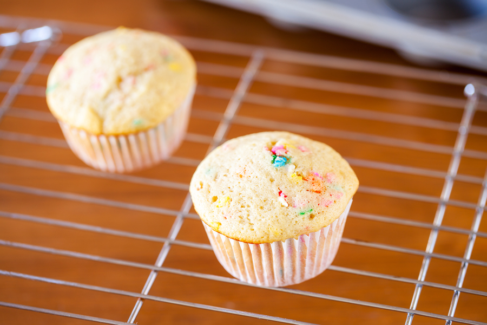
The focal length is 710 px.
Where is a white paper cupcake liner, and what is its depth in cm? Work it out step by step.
Position in the image: (280, 255)
Edges: (220, 263), (337, 248)
Span in pixels = √((337 − 220)² + (263 − 248)²) = 118 px
True span ≈ 5.1 cm
Depth = focal length × true span ÷ span in pixels = 710 × 5.1 ÷ 118 = 30.7 cm
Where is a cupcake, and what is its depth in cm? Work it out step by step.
Position in the image: (274, 206)
Edges: (191, 185), (343, 224)
Span in pixels = √((343 − 191)² + (224 − 185)²) = 157 px
True span ≈ 6.7 cm
Depth = focal length × true span ÷ span in pixels = 710 × 6.7 ÷ 157 = 30.3 cm
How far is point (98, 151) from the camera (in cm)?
35.8
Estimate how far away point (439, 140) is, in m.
0.38
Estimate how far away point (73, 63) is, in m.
0.36
